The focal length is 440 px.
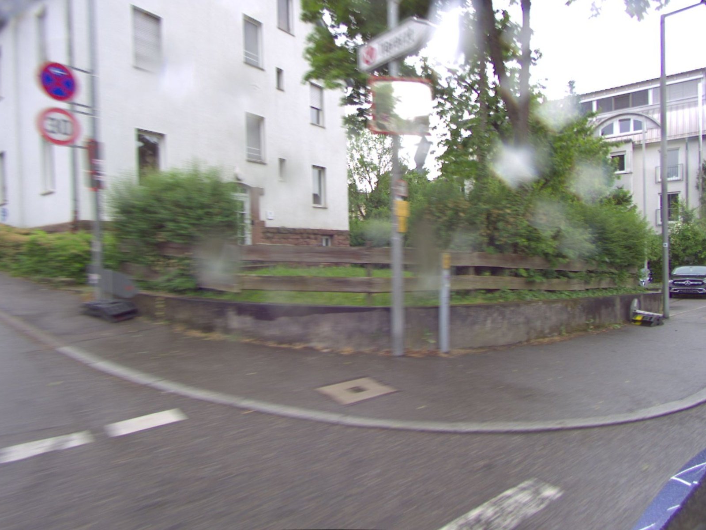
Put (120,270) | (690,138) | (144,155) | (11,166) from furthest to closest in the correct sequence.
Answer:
(690,138)
(144,155)
(11,166)
(120,270)

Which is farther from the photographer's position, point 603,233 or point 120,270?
point 603,233

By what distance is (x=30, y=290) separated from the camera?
788 centimetres

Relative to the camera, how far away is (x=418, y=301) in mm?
6865

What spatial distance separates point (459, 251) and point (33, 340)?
627cm

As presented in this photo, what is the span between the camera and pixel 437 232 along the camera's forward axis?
25.7 feet

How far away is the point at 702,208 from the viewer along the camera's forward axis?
94.2 ft

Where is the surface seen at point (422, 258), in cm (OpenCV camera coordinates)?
(110, -11, 704)

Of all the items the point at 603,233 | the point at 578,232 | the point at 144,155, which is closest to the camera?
the point at 578,232

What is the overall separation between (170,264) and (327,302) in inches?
117

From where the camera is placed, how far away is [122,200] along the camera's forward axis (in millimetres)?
7329

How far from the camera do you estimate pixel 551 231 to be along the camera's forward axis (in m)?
8.17

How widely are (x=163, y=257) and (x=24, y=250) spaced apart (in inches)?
192

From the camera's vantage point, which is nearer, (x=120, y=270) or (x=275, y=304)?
(x=275, y=304)

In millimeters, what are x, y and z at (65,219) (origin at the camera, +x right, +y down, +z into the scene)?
(-7620, -1148, 11249)

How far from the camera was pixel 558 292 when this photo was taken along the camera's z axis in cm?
918

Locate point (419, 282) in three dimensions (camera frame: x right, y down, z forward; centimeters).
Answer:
(105, 27, 699)

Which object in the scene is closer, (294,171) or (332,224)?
(294,171)

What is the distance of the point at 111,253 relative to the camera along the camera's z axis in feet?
25.3

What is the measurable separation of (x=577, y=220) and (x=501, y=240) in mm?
2642

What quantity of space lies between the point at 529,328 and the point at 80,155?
10.8 meters

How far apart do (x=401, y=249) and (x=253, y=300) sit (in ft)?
7.80

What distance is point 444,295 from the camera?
7.78 m
